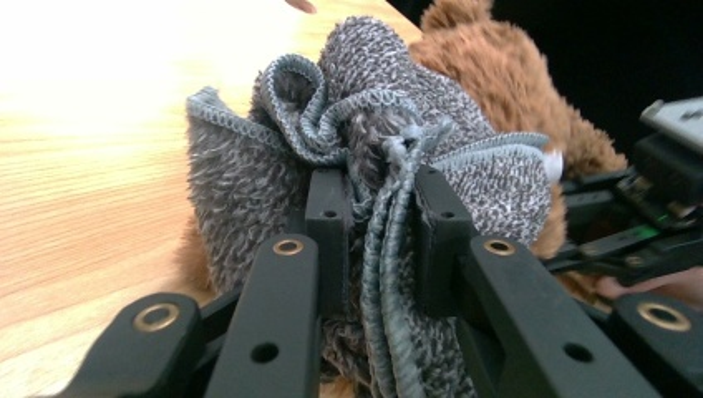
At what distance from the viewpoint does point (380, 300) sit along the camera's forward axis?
3.66 inches

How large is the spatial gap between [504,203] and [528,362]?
0.07m

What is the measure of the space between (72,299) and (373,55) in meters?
0.16

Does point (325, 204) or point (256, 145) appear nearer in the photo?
point (325, 204)

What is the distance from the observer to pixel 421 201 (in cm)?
9.1

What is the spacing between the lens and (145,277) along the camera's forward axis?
6.62 inches

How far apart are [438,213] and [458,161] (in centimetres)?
4.2

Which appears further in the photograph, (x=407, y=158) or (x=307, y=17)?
(x=307, y=17)

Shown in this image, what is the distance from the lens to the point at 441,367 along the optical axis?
0.296ft

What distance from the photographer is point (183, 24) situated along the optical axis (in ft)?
1.06

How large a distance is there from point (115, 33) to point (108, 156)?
0.432ft

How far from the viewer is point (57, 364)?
0.442 feet

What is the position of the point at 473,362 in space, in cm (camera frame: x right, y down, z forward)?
(2.5, 3.3, 7.2)

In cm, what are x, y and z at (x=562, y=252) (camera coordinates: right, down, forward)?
(13.2, 3.3, 22.4)

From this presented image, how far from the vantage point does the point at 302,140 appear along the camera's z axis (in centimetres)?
11.7

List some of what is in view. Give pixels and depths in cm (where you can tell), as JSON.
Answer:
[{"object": "cloth", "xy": [365, 181], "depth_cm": 10.3}, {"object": "bear", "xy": [504, 92]}]

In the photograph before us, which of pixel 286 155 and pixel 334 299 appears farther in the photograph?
pixel 286 155

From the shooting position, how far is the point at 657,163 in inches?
8.48
